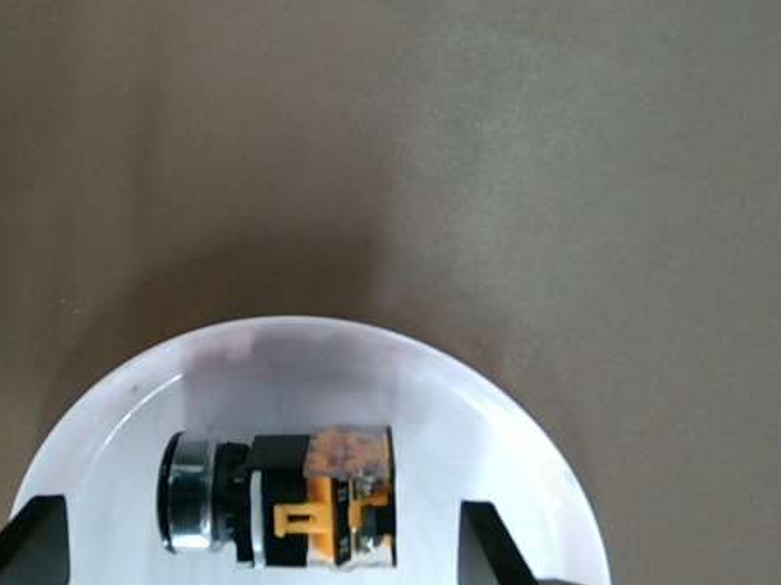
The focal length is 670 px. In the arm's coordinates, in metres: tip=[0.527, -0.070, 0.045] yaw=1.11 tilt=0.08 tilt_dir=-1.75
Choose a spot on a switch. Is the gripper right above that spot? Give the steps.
Switch: at (310, 499)
Going straight down, the gripper lands at: (279, 482)
Offset right in the picture ≈ 0.009 m
Offset up in the picture ≈ -0.004 m
Picture right, in the arm's axes = (cos(yaw), sin(yaw)) = (cos(1.11), sin(1.11)) = (0.445, 0.896)
Picture up, in the arm's axes = (-sin(yaw), cos(yaw)) = (-0.896, 0.445)
Move = offset right × picture right + offset up × picture up = 0.009 × (0.445, 0.896) + (-0.004) × (-0.896, 0.445) = (0.008, 0.006) m
Target = tip + move = (0.527, -0.070) + (0.008, 0.006) = (0.535, -0.064) m
Distance to move = √(0.008² + 0.006²) = 0.010 m
Lined up (within 0.02 m)? 0.010 < 0.02, so yes
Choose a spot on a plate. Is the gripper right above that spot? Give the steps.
Plate: at (277, 365)
Going straight down, the gripper lands at: (279, 482)
Offset right in the picture ≈ -0.002 m
Offset up in the picture ≈ 0.027 m
Picture right, in the arm's axes = (cos(yaw), sin(yaw)) = (cos(1.11), sin(1.11)) = (0.445, 0.896)
Picture up, in the arm's axes = (-sin(yaw), cos(yaw)) = (-0.896, 0.445)
Move = offset right × picture right + offset up × picture up = -0.002 × (0.445, 0.896) + 0.027 × (-0.896, 0.445) = (-0.025, 0.010) m
Target = tip + move = (0.527, -0.070) + (-0.025, 0.010) = (0.502, -0.060) m
Distance to move = √((-0.025)² + 0.010²) = 0.027 m
Lined up (within 0.02 m)? 0.027 ≥ 0.02, so no
